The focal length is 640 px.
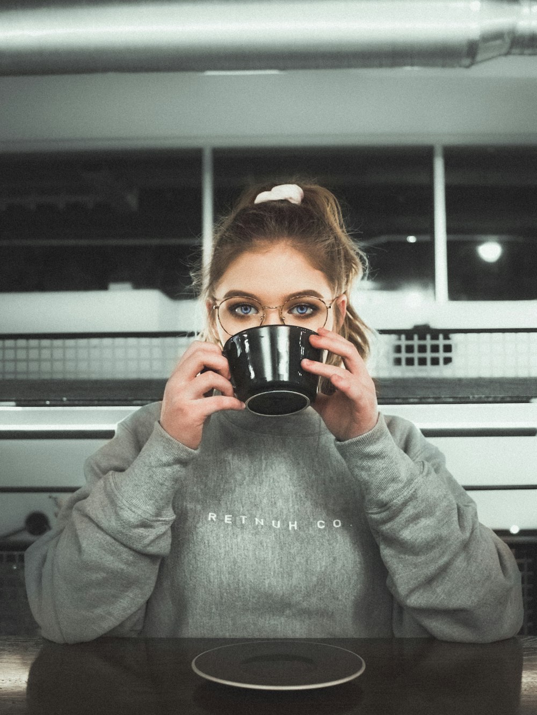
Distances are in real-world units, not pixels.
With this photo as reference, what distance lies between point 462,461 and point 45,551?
1565 mm

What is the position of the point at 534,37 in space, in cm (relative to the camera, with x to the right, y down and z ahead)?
(57, -68, 136)

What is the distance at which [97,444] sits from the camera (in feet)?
7.29

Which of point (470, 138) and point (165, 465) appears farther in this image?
point (470, 138)

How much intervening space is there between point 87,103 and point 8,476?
1397 millimetres

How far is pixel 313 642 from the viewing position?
70 centimetres

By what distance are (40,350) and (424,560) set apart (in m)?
1.75

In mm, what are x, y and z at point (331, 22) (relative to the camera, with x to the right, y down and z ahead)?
(126, -671, 1271)

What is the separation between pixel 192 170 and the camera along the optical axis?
2.35 meters

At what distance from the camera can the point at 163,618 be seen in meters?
1.04

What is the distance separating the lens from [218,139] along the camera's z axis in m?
2.35

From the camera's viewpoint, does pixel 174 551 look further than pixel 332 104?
No

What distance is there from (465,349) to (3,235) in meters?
1.70

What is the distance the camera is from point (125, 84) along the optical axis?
2.34m

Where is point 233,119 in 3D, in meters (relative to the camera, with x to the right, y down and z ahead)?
(-0.13, -0.88, 2.35)

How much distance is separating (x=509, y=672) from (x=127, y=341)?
183cm

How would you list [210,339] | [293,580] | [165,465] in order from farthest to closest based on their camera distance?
[210,339], [293,580], [165,465]

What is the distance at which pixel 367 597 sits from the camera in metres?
1.03

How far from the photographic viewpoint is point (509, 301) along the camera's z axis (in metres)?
2.17

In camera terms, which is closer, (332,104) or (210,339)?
(210,339)

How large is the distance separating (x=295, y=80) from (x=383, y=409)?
4.08ft

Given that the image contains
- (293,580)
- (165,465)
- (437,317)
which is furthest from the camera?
(437,317)

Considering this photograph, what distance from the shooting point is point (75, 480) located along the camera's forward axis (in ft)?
7.33
